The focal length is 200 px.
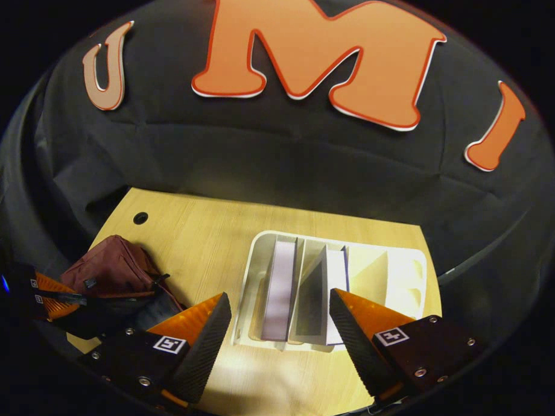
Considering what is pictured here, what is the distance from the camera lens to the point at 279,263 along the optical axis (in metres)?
0.237

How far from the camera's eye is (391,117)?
9.17 inches

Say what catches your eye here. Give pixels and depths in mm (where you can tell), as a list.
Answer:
- rack (403, 273): 289 mm
- schoolbag (110, 273)

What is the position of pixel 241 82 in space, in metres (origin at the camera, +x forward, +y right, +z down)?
(0.228, -0.051, -0.211)

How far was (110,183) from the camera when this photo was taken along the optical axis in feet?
1.750

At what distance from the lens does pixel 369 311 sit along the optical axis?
101 millimetres

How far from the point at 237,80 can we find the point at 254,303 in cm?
48.3

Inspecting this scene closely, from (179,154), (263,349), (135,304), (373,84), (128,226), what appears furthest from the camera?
(128,226)

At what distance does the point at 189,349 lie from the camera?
0.205 ft

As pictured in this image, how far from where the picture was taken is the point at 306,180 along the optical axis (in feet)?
1.408

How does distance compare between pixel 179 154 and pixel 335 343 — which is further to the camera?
pixel 179 154

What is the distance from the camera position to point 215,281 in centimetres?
41.5

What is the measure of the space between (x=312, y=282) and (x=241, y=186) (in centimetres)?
32.5

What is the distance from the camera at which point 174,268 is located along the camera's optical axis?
422 mm

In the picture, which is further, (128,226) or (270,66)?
(128,226)

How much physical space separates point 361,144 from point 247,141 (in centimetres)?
20.8

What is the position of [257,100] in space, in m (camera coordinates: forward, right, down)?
(0.257, -0.030, -0.189)

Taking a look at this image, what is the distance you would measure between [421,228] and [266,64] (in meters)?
0.721
